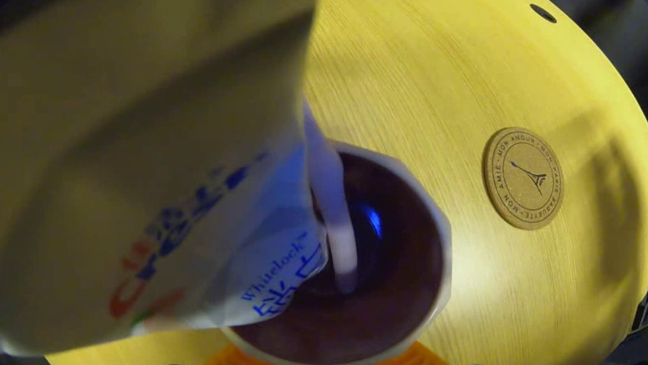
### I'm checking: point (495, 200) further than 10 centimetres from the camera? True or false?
true

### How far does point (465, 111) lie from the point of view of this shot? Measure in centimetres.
~18.7 centimetres

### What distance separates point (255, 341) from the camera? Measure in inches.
~2.8 inches

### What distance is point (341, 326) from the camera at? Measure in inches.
~3.4 inches

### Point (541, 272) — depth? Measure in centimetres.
~16.0 centimetres

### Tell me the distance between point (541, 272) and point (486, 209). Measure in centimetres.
~9.1 centimetres

